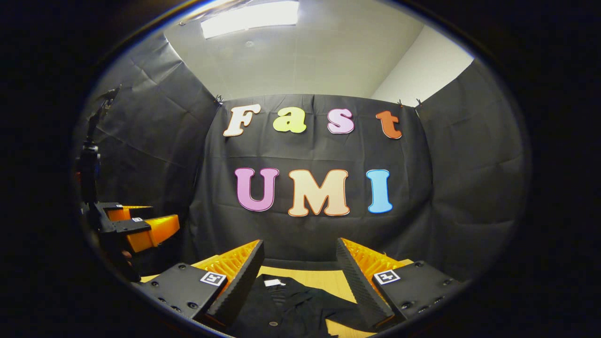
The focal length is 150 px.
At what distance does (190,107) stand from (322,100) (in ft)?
3.31

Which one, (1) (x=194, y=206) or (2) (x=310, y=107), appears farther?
(2) (x=310, y=107)

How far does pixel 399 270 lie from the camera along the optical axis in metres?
0.07

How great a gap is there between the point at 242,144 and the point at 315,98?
699 millimetres

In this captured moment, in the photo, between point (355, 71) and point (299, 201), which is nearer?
point (299, 201)

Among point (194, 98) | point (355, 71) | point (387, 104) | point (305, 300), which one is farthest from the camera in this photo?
point (355, 71)

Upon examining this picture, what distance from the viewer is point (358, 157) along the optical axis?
0.92 meters

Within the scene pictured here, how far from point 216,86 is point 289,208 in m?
2.46

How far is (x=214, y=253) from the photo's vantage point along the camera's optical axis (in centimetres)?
87.8

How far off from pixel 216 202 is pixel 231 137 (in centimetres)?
53.7

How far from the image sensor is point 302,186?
0.92m

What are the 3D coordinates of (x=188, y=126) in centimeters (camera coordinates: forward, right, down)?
(80.5, -75.9, -45.6)

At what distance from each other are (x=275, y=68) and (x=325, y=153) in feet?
6.11

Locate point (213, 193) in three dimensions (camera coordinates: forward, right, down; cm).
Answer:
(93.8, -56.8, 7.1)

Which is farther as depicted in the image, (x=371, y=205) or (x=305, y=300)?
(x=371, y=205)

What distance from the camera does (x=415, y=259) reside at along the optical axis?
72.7 centimetres

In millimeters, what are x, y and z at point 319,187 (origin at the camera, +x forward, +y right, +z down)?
(903, 126, 24)

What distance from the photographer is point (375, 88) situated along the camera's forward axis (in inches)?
77.56

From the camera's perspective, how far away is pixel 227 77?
160.9cm

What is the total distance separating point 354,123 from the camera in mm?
977

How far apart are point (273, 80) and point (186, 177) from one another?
2.07 metres

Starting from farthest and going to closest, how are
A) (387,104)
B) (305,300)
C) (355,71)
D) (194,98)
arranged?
(355,71)
(387,104)
(194,98)
(305,300)

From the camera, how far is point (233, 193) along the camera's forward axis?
3.046 feet
